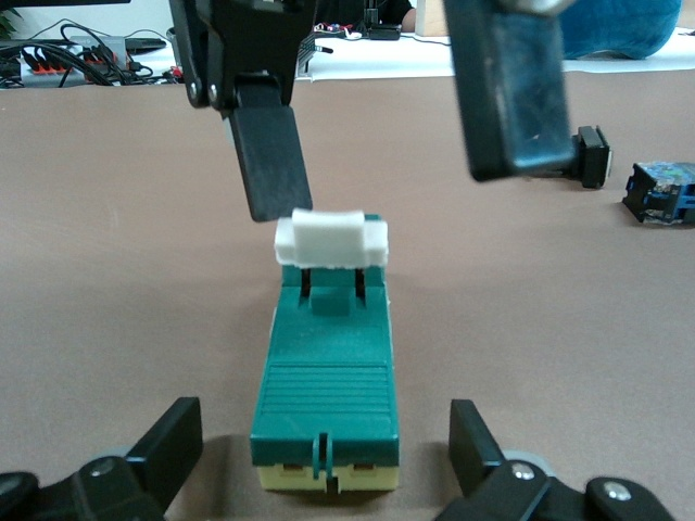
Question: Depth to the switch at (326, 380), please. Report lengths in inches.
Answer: It's 5.3 in away.

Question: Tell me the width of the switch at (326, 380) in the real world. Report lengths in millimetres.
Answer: Around 42 mm across.

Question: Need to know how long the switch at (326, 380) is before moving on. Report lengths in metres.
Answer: About 0.091 m, I think.

